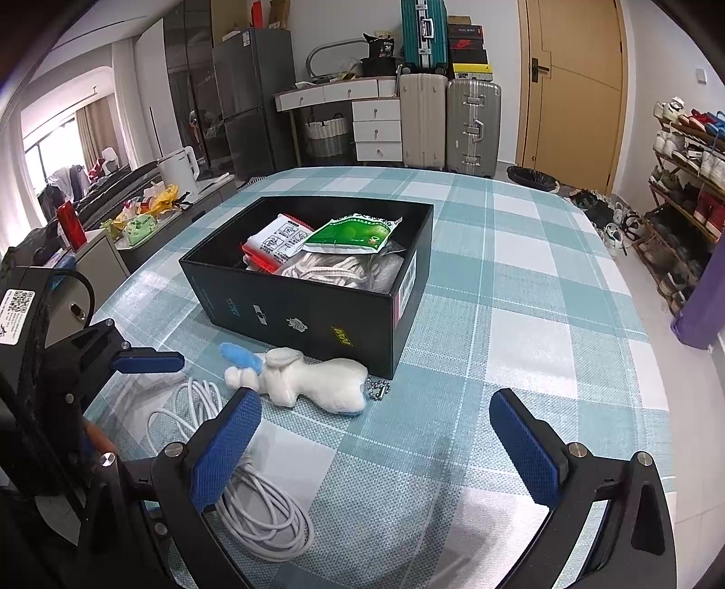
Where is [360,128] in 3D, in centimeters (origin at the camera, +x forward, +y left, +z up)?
(162.8, 10.7, 128.8)

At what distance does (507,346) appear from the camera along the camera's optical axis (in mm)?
193

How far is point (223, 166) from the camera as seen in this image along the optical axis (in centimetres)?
222.4

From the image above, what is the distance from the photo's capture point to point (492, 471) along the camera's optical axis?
0.131 metres

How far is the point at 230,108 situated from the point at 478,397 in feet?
8.722

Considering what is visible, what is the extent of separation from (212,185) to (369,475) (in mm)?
1216

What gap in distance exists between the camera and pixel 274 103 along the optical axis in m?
1.627

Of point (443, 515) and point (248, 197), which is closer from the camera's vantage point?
point (443, 515)

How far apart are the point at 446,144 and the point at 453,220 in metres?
1.608

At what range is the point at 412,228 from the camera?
221 millimetres

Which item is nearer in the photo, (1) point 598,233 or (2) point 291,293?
(2) point 291,293

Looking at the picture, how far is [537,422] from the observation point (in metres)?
0.079

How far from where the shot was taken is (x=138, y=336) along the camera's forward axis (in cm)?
22.0

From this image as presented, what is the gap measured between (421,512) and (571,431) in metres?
0.110

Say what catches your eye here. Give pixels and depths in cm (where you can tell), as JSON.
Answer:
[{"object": "blue ear", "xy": [242, 356], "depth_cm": 16.2}, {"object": "coiled white cable", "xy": [245, 489]}, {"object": "black box", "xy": [317, 312], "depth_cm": 15.6}, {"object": "shoe rack", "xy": [679, 181]}, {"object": "green packet", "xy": [349, 231], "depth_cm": 19.8}, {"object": "small ball chain", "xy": [378, 389]}]

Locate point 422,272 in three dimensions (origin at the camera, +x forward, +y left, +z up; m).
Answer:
(0.212, -0.035, 0.032)

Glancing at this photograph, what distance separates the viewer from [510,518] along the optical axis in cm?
10.8

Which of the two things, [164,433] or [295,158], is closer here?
[164,433]
